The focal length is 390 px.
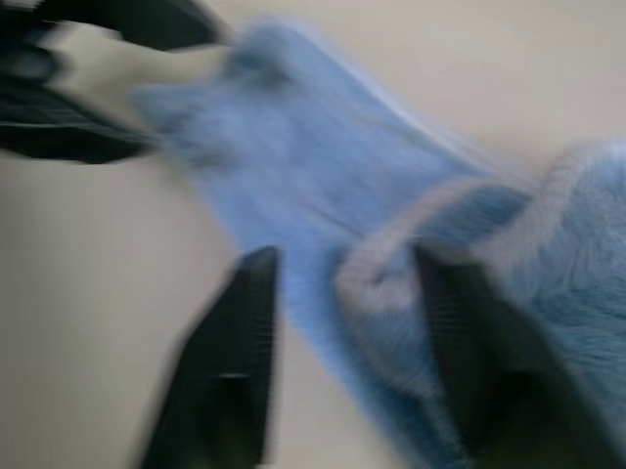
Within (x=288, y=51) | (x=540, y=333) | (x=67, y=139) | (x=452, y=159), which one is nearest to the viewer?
(x=540, y=333)

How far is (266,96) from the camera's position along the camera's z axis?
0.215 meters

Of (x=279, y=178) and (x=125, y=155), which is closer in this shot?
(x=125, y=155)

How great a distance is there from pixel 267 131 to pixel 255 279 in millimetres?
138

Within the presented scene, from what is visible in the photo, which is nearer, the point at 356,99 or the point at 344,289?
the point at 344,289

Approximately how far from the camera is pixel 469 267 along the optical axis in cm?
7.8

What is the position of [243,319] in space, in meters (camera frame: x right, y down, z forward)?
(-0.012, 0.016, 0.070)

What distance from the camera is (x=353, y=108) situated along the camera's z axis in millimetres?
199

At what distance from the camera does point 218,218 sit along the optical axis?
17.9 centimetres

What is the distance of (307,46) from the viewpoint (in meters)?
0.233

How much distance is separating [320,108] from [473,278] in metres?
0.150

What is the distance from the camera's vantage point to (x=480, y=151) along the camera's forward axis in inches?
6.50

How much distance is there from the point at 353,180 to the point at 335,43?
0.113 metres

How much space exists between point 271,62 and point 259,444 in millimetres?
212

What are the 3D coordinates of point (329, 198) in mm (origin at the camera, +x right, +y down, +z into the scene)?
(9, -16, 169)

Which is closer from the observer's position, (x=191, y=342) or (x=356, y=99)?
(x=191, y=342)

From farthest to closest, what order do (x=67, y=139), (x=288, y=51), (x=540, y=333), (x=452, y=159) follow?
1. (x=288, y=51)
2. (x=452, y=159)
3. (x=67, y=139)
4. (x=540, y=333)

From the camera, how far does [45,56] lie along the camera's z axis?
0.512ft

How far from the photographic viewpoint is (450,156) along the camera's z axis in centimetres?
16.7

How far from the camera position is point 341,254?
5.61 inches

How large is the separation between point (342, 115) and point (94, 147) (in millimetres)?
119

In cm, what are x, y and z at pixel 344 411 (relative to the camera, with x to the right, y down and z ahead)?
(1.1, 5.2, 11.3)

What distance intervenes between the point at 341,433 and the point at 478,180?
4.20 inches
